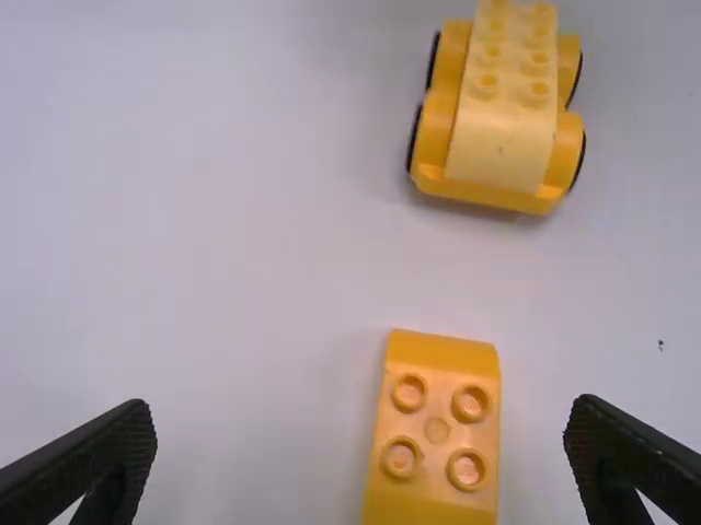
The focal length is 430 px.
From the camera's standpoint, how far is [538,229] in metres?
0.16

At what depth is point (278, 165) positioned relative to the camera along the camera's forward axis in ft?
0.59

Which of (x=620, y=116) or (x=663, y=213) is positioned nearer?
(x=663, y=213)

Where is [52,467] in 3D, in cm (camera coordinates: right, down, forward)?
(-4.7, 3.1, 6.5)

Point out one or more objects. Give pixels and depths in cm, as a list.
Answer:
- small yellow brick [436,442]: 10.6 cm

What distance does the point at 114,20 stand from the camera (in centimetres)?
23.5

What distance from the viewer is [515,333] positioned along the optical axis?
0.465ft

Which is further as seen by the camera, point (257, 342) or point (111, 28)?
point (111, 28)

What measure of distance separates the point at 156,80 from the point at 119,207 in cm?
7.8

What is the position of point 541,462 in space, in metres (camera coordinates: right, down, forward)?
(0.052, 0.056, 0.122)

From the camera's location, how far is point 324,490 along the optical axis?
0.12 m

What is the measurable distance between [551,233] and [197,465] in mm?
144

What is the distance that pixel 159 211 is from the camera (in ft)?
0.55

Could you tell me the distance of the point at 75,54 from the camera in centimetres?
22.0

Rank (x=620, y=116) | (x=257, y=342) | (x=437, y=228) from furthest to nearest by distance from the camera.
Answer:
(x=620, y=116), (x=437, y=228), (x=257, y=342)

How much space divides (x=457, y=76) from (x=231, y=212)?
105 millimetres

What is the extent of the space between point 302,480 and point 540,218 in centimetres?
12.5

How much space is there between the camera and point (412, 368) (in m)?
0.12
